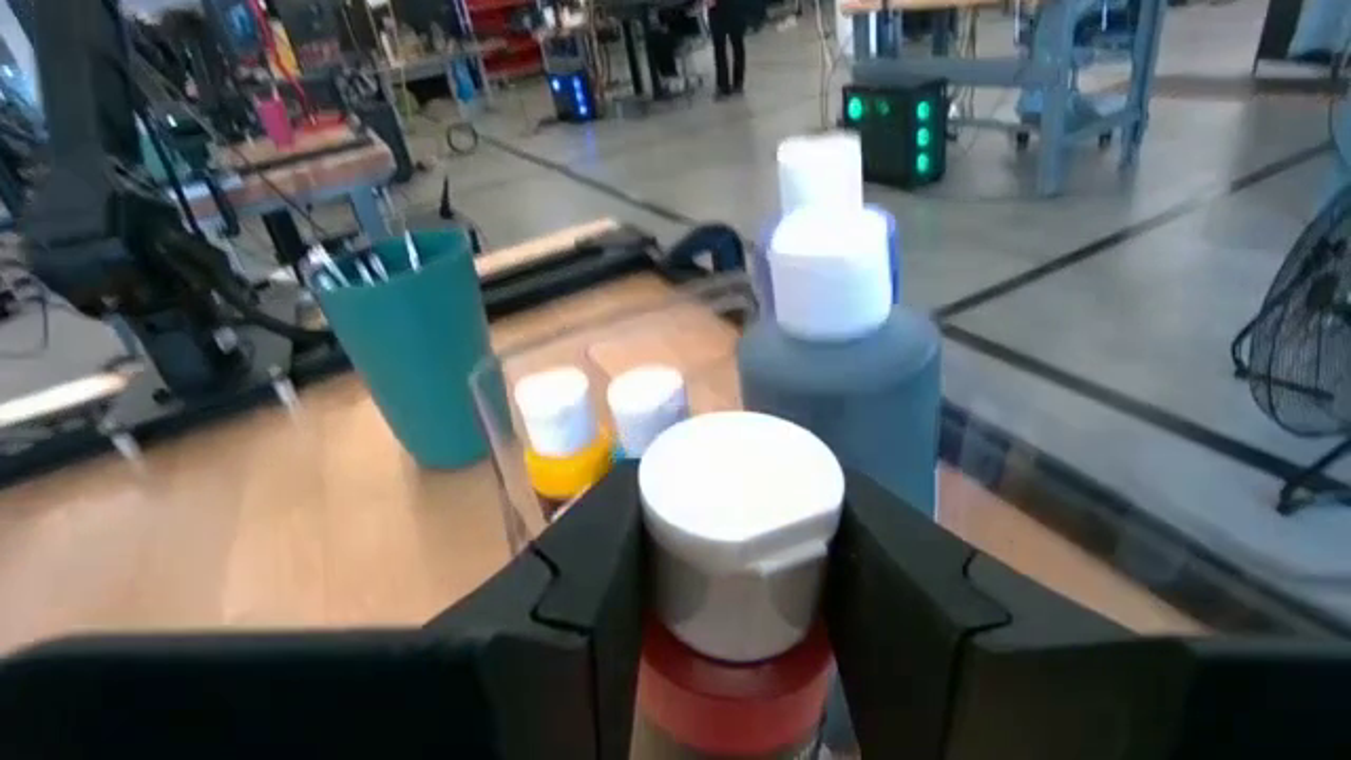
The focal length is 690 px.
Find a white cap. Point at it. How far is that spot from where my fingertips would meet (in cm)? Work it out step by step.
Where the fingertips would meet: pixel (739, 491), depth ≈ 10.9 cm
White cap: pixel (739, 473), depth ≈ 9.0 cm
Ahead = object depth - fingertip depth = 9.0 - 10.9 = -1.9 cm
Right of the fingertips ≈ -0.2 cm
Down from the fingertips ≈ -0.5 cm
Straight-line distance = √(ahead² + right² + down²) = √((-1.9)² + (-0.2)² + (-0.5)²) = 2.0 cm
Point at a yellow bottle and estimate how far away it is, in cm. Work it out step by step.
Position in the image: (571, 444)
Opposite edges: (525, 454), (597, 423)
Size in the image = √((597 - 525)² + (454 - 423)²) = 78 px
Physical size ≈ 2.9 cm
Depth = focal length · physical size / size in the image = 690 · 2.9 / 78 = 25.7 cm
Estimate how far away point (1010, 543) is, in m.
0.281
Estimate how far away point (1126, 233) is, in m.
2.484
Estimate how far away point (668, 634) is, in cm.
9.0
